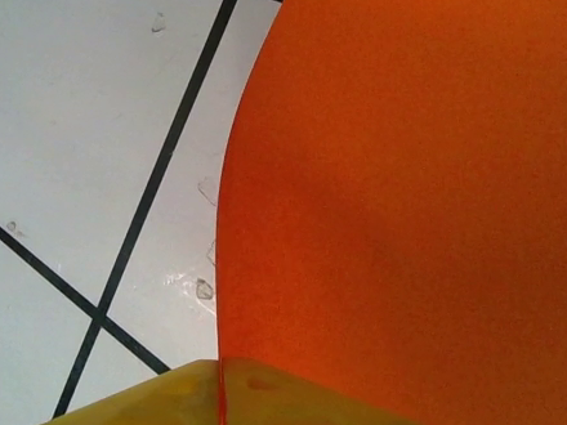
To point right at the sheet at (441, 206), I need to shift 47 millimeters right and 23 millimeters up.
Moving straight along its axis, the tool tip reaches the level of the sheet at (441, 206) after 27 millimeters.
